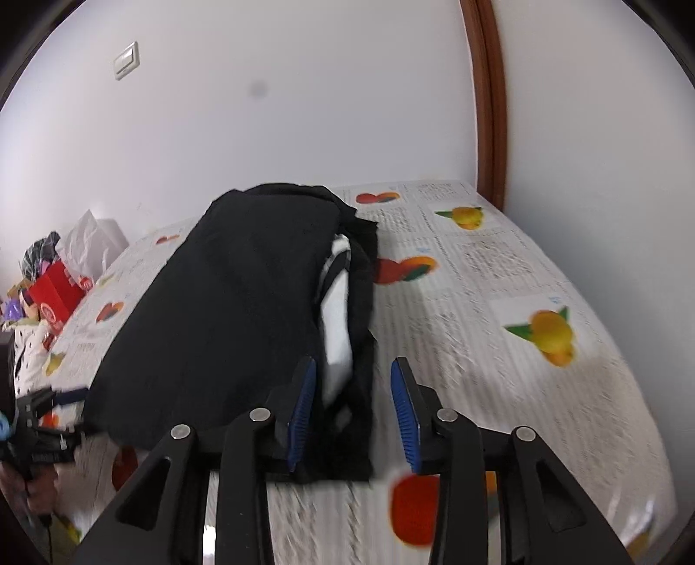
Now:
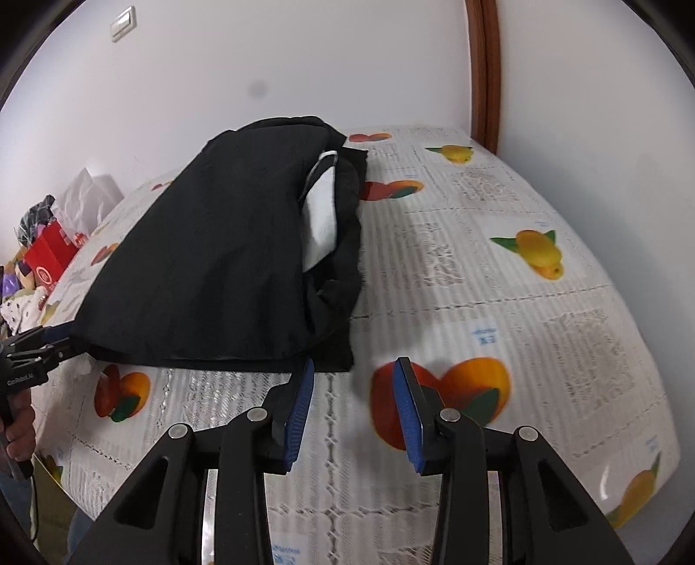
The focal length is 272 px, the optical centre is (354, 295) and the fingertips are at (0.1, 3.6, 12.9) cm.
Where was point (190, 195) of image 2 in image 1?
[199, 269]
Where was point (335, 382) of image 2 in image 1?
[356, 490]
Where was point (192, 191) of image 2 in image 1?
[201, 265]
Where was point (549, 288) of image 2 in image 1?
[561, 377]
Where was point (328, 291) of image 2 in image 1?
[348, 429]
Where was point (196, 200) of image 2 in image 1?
[206, 278]
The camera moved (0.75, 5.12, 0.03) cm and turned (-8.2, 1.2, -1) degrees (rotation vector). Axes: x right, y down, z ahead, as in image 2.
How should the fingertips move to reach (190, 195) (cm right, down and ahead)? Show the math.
Match in image 1: (199, 269)
Lens distortion: too large to triangulate
Depth by eye ≈ 22.3 cm
Right of the camera ≈ -16.6 cm
Down from the camera ≈ -10.1 cm
Offset = (right, down, depth) - fingertips = (-16.6, -10.1, 22.3) - (0.1, 3.6, 12.9) = (-16.7, -13.7, 9.4) cm
Would closing now pinch that exact spot? no
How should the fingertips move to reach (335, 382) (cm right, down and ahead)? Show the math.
Match in image 1: (356, 490)
Lens distortion: too large to triangulate
Depth by eye ≈ 15.3 cm
Right of the camera = (x - centre x) × depth / focal length = (335 - 354) × 15.3 / 272 = -1.1 cm
Down from the camera = (y - centre y) × depth / focal length = (382 - 295) × 15.3 / 272 = 4.9 cm
Offset = (right, down, depth) - fingertips = (-1.1, 4.9, 15.3) - (0.1, 3.6, 12.9) = (-1.2, 1.3, 2.4) cm
Would closing now pinch that exact spot? no
